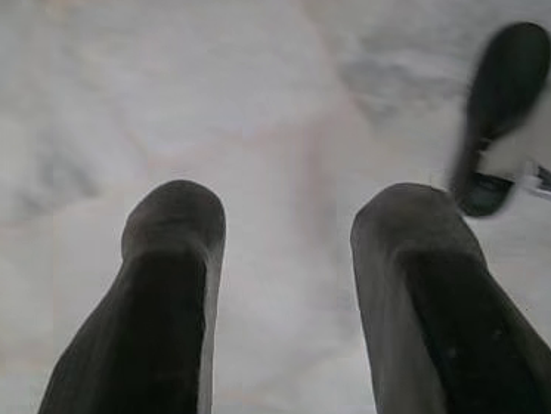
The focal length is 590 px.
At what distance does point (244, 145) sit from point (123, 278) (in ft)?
1.760

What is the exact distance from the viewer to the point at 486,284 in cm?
7.4

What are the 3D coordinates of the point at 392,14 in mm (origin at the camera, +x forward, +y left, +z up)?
(560, -110, 182)

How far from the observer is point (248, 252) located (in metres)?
0.632

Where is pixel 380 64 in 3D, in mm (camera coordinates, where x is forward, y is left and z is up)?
(570, -100, 137)

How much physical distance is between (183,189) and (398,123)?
1.660 feet

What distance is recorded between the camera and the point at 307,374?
2.121 ft

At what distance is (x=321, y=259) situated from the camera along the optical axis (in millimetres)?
621

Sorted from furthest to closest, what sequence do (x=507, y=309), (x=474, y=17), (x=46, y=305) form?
(x=46, y=305)
(x=474, y=17)
(x=507, y=309)

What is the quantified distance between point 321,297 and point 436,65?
0.854 ft

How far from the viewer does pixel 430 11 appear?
55.6 cm

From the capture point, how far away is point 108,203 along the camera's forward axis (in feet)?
2.066

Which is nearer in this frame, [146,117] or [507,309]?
[507,309]

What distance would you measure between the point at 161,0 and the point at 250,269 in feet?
0.953

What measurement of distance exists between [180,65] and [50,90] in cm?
14.8

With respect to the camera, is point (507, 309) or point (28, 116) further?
point (28, 116)

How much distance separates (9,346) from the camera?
722 mm

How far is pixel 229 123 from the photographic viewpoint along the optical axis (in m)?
0.598

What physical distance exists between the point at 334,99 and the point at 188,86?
147 millimetres

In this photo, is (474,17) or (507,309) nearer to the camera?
(507,309)

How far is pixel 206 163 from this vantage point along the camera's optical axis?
61.0 centimetres

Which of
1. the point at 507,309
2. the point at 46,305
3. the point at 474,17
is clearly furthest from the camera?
the point at 46,305

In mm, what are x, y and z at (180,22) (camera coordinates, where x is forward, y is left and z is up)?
(576, 94, 182)
